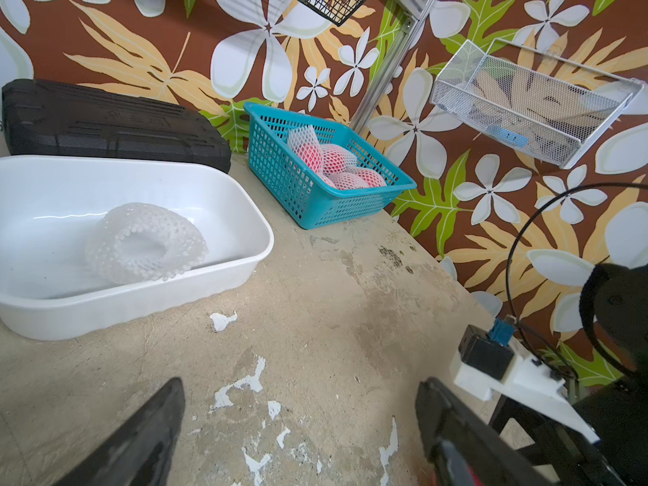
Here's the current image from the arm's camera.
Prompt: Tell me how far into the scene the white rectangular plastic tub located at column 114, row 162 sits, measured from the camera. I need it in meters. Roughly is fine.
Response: 0.27 m

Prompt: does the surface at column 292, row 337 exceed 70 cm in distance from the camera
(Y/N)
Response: N

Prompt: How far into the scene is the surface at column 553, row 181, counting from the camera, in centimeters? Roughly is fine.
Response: 57 cm

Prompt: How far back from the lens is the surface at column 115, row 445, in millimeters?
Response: 61 mm

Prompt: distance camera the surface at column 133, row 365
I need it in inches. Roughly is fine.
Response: 9 in

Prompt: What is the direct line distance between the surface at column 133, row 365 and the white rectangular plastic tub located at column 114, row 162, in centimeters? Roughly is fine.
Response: 20 cm

